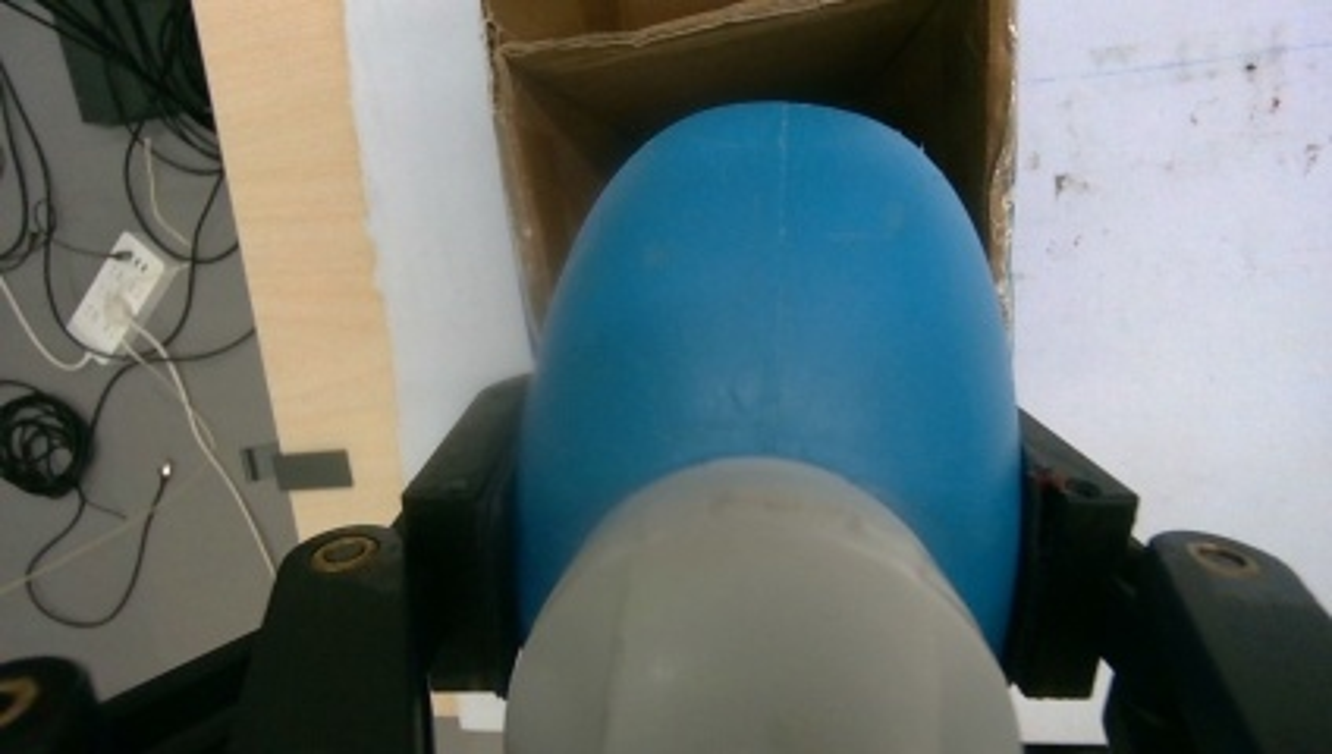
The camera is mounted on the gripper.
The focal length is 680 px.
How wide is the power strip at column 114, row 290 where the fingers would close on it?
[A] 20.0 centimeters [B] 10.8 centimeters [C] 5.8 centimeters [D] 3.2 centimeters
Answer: [B]
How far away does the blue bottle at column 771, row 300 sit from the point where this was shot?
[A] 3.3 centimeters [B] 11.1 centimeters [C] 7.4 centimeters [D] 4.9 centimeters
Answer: [C]
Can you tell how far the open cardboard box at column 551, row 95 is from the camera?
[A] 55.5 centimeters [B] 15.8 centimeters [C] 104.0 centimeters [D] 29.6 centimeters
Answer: [B]
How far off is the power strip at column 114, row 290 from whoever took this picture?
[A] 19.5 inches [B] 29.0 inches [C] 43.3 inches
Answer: [C]
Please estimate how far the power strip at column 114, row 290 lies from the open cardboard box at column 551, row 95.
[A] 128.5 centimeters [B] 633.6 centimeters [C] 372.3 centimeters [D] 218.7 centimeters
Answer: [A]
